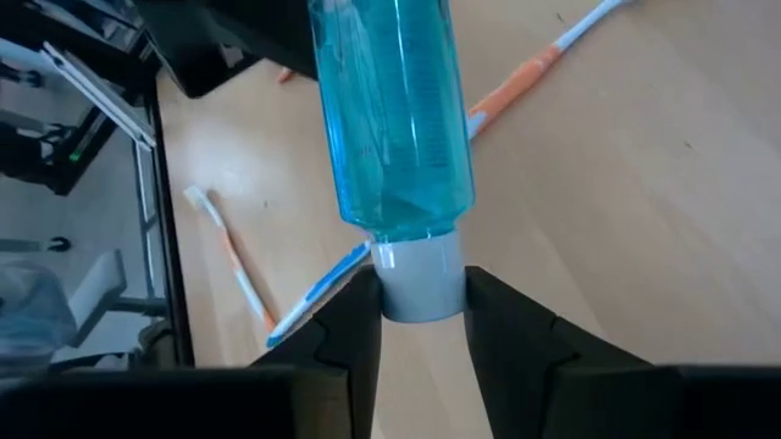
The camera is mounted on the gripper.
To fit around the white cap, the fingers should spread 0.02 m.
The little teal tube has a depth from the camera of 0.09 m.
